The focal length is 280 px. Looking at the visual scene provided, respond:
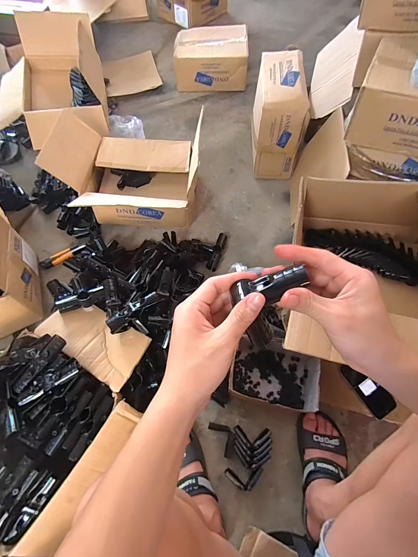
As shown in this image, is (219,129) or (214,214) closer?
(214,214)

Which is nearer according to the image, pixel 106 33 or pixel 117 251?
pixel 117 251

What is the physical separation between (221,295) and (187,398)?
0.370ft

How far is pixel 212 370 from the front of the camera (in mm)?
252

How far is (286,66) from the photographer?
3.053 ft

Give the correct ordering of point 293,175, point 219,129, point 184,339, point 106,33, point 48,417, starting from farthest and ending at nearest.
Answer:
point 106,33 > point 219,129 > point 293,175 > point 48,417 > point 184,339

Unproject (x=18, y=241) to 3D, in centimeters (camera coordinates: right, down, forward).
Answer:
(-56.7, -10.9, 83.2)

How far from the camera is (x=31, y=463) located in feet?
1.751

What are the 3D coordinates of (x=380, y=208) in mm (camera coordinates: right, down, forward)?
(409, -166, 665)

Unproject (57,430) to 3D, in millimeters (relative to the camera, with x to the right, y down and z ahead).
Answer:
(-305, 305, 562)

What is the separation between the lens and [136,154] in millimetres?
952

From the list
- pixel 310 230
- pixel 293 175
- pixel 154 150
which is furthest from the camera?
pixel 293 175

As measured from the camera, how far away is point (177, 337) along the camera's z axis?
272mm

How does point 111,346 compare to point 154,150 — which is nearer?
point 111,346

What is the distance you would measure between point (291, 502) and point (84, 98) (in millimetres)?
1483

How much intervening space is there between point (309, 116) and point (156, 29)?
3.803 ft

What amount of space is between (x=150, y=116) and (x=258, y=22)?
117.1 centimetres

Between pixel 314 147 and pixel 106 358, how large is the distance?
0.933 m

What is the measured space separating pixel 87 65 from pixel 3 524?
1345 millimetres

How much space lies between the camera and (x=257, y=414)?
69.6 cm

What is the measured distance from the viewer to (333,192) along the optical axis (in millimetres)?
705

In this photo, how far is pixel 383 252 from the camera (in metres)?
0.735

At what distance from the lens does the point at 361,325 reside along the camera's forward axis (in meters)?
0.253
